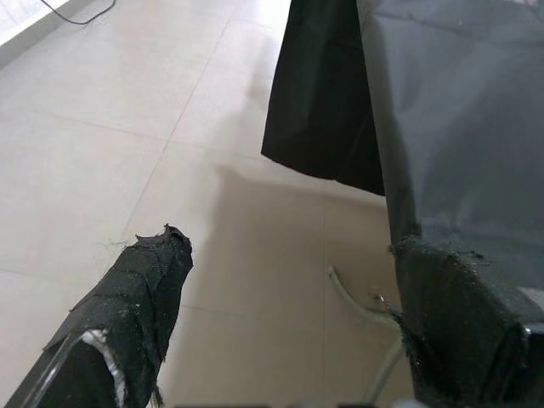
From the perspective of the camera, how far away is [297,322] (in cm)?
81.0

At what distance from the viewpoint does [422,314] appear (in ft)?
0.285

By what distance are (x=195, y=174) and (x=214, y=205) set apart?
133mm

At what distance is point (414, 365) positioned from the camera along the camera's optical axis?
8.3 cm

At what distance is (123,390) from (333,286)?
0.842 metres

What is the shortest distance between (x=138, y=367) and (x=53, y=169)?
1083 mm

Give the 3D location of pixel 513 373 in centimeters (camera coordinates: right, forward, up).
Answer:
(4.2, 6.1, -3.0)

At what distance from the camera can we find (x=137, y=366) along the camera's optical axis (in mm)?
68

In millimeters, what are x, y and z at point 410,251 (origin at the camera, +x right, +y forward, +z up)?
(38, 95, -13)

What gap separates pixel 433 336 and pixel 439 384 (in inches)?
0.41

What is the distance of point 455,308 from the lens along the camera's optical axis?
0.242 feet

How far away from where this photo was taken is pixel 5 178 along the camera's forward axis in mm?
905

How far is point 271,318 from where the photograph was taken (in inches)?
31.75

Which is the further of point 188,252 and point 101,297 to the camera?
point 188,252

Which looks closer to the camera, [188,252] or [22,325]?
[188,252]

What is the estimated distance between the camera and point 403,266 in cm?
10.2

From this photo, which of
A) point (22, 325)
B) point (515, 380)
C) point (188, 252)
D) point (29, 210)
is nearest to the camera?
point (515, 380)

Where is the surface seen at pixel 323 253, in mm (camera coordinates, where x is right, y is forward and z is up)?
(130, 927, -132)

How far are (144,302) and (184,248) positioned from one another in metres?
0.029

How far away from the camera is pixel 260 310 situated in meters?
0.812

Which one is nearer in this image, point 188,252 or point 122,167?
point 188,252

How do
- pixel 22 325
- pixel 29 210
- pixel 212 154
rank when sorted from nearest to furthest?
pixel 22 325 → pixel 29 210 → pixel 212 154

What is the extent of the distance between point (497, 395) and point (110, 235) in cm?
92.8
